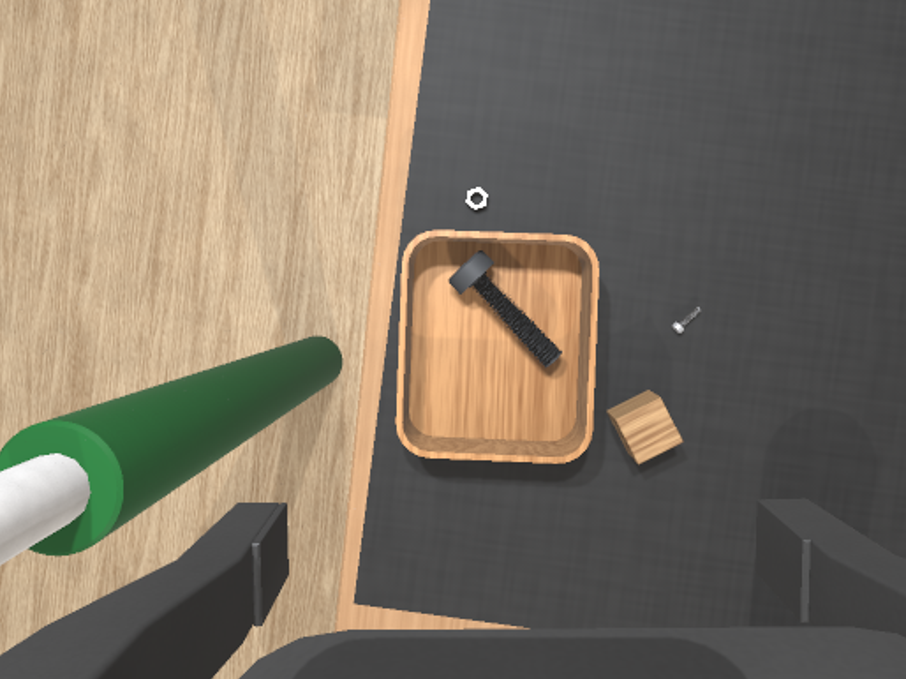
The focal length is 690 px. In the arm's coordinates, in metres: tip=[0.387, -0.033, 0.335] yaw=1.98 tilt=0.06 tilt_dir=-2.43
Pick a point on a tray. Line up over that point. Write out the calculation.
Tray: at (485, 362)
Going straight down, the gripper lands at: (489, 361)
Error right in the image: about -0.002 m
Error up in the image: about 0.000 m
Image right, in the arm's axes = (cos(yaw), sin(yaw)) = (cos(1.98), sin(1.98)) = (-0.398, 0.917)
Image up, in the arm's axes = (-sin(yaw), cos(yaw)) = (-0.917, -0.398)
Move = error right * image right + error up * image up = -0.002 * (-0.398, 0.917) + 0.000 * (-0.917, -0.398) = (0.001, -0.002) m
New position = tip + move = (0.387, -0.033) + (0.001, -0.002) = (0.388, -0.035) m
Length of the move = sqrt(0.001^2 + (-0.002)^2) = 0.002 m
Already lined up (within 0.02 m)? 0.002 < 0.02, so yes
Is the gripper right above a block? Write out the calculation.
Block: at (644, 425)
Going straight down, the gripper lands at: (489, 361)
Error right in the image: about 0.096 m
Error up in the image: about -0.036 m
Image right, in the arm's axes = (cos(yaw), sin(yaw)) = (cos(1.98), sin(1.98)) = (-0.398, 0.917)
Image up, in the arm's axes = (-sin(yaw), cos(yaw)) = (-0.917, -0.398)
Move = error right * image right + error up * image up = 0.096 * (-0.398, 0.917) + (-0.036) * (-0.917, -0.398) = (-0.005, 0.102) m
New position = tip + move = (0.387, -0.033) + (-0.005, 0.102) = (0.382, 0.069) m
Length of the move = sqrt((-0.005)^2 + 0.102^2) = 0.102 m
Lined up (within 0.02 m)? 0.102 >= 0.02, so no
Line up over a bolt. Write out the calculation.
Bolt: at (506, 309)
Going straight down, the gripper lands at: (489, 361)
Error right in the image: about 0.011 m
Error up in the image: about 0.036 m
Image right, in the arm's axes = (cos(yaw), sin(yaw)) = (cos(1.98), sin(1.98)) = (-0.398, 0.917)
Image up, in the arm's axes = (-sin(yaw), cos(yaw)) = (-0.917, -0.398)
Move = error right * image right + error up * image up = 0.011 * (-0.398, 0.917) + 0.036 * (-0.917, -0.398) = (-0.037, -0.004) m
New position = tip + move = (0.387, -0.033) + (-0.037, -0.004) = (0.350, -0.037) m
Length of the move = sqrt((-0.037)^2 + (-0.004)^2) = 0.037 m
Already lined up (within 0.02 m)? 0.037 >= 0.02, so no
